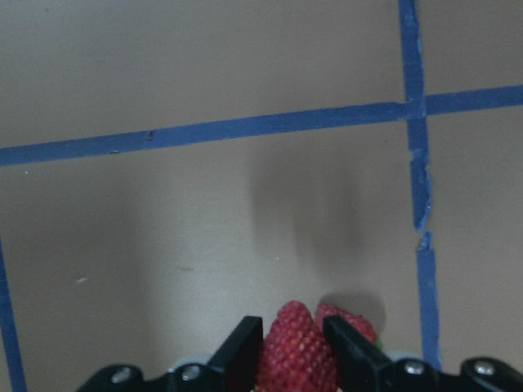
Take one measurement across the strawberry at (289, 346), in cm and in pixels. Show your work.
Actual size ≈ 2.5 cm
Opposite edges: (262, 346), (329, 346)
Size in the image = 329 - 262 = 67 px
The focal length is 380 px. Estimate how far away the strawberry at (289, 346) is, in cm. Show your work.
Depth = focal length · actual size / size in the image = 380 · 2.5 / 67 = 14.2 cm
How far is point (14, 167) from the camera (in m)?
0.211
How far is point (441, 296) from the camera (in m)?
0.200
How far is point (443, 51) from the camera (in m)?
0.188
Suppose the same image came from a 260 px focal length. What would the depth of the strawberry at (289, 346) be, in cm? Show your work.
Depth = focal length · actual size / size in the image = 260 · 2.5 / 67 = 9.7 cm
